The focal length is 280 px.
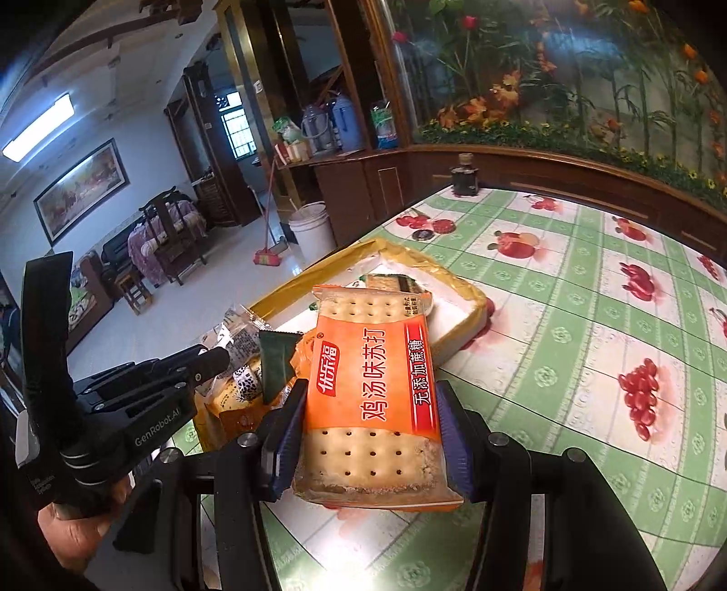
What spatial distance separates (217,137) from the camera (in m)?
2.66

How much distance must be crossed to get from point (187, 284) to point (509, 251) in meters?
2.99

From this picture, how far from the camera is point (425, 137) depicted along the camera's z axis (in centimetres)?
121.0

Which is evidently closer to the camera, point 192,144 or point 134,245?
point 134,245

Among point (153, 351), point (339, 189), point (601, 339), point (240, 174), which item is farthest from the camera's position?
point (240, 174)

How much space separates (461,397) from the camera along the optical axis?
219 mm

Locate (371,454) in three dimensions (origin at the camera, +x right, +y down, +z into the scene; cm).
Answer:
(0.0, 5.2, 9.4)

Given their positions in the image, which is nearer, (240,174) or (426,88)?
(426,88)

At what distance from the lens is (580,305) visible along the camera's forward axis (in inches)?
10.04

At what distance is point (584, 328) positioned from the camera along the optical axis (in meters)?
0.23

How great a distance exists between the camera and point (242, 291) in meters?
2.03

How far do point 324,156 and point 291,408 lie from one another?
173.5 centimetres

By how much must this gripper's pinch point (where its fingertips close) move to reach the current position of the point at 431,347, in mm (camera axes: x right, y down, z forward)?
(47, -10, 88)

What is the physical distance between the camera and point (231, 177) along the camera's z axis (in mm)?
3050

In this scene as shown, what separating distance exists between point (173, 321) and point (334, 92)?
7.118ft

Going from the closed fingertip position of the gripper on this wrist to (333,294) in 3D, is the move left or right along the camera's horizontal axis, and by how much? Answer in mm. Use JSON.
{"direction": "left", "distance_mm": 21}

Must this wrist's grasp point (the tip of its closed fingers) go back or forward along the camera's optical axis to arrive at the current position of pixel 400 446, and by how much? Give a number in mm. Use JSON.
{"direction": "back", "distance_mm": 35}

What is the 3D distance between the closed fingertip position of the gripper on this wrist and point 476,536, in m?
0.13

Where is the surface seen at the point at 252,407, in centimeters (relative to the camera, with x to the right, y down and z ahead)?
(-10.0, 8.0, 21.2)

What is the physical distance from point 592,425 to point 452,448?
0.589 feet

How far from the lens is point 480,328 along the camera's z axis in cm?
26.0

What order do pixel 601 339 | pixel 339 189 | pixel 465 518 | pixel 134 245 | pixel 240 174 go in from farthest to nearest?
pixel 240 174
pixel 134 245
pixel 339 189
pixel 601 339
pixel 465 518

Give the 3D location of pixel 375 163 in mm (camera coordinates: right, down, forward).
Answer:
(27, -788, 1331)

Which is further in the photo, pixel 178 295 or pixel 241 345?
pixel 178 295

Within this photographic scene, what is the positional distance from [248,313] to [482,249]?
323mm

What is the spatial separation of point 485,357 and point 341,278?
20.4cm

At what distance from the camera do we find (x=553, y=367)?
21.3 cm
